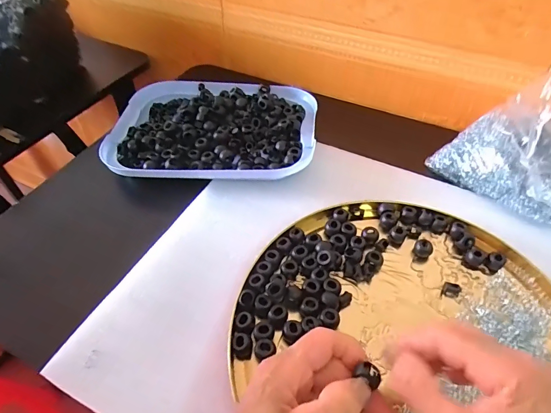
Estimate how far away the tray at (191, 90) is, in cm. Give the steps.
Edge pixels: (103, 139), (315, 146)
Real size ~ 27.8 cm
Size in pixels = sqrt((315 - 103)**2 + (146 - 139)**2) = 212 px
Focal length ~ 370 px
Depth = focal length * real size / size in pixels = 370 * 27.8 / 212 = 48.5 cm
